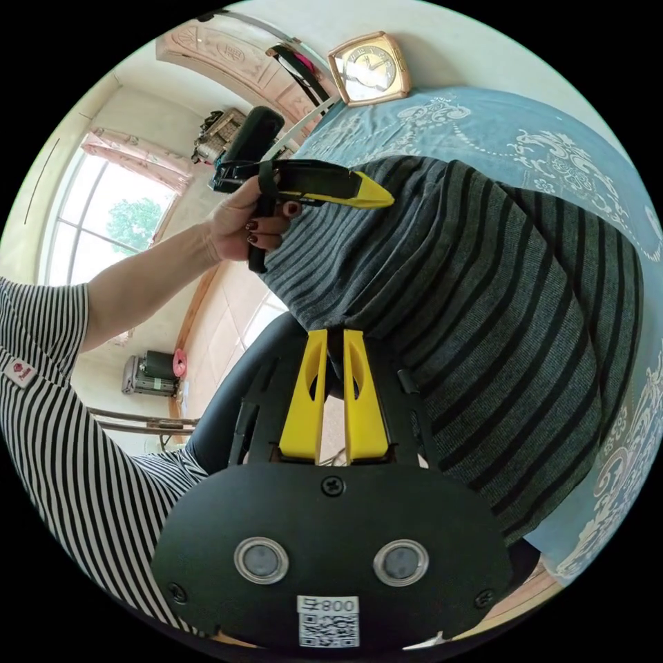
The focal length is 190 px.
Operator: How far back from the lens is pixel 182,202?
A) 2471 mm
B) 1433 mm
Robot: B
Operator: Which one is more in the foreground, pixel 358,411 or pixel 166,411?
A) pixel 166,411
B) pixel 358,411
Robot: B
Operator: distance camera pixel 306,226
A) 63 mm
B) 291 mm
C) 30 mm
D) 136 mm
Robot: B
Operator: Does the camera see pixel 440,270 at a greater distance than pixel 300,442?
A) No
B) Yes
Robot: B
